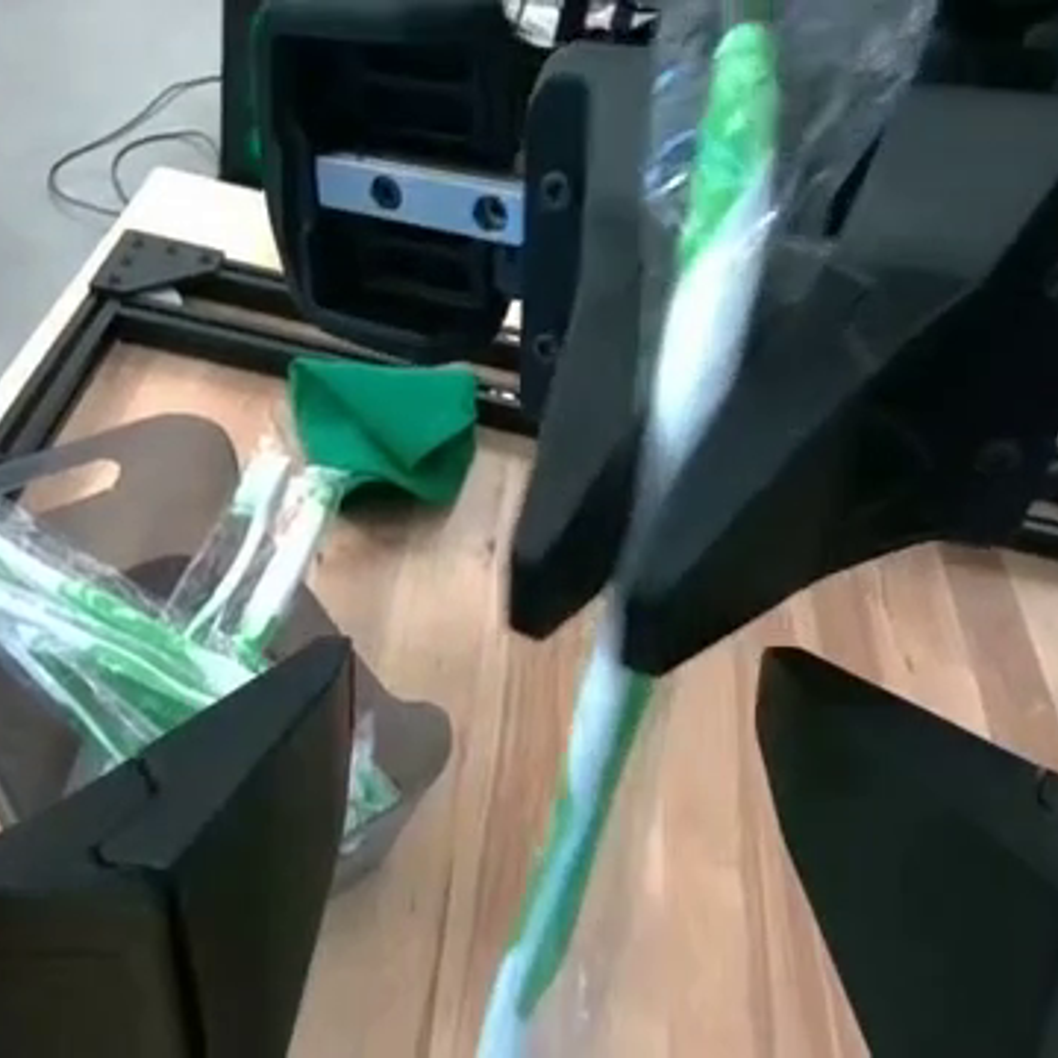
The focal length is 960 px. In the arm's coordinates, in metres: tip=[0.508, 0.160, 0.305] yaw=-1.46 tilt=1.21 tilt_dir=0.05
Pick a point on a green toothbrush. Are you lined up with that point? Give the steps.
Green toothbrush: pixel (665, 383)
Going straight down, the gripper lands at: (567, 702)
Gap right in the image ≈ 0.002 m
Gap up in the image ≈ 0.011 m
Image right, in the arm's axes = (cos(yaw), sin(yaw)) = (cos(-1.46), sin(-1.46)) = (0.111, -0.994)
Image up, in the arm's axes = (-sin(yaw), cos(yaw)) = (0.994, 0.111)
Move = gap right × image right + gap up × image up = 0.002 × (0.111, -0.994) + 0.011 × (0.994, 0.111) = (0.011, -0.001) m
New position = tip + move = (0.508, 0.160) + (0.011, -0.001) = (0.519, 0.159) m
Distance to move = √(0.011² + (-0.001)²) = 0.011 m
Lined up (within 0.02 m)? 0.011 < 0.02, so yes
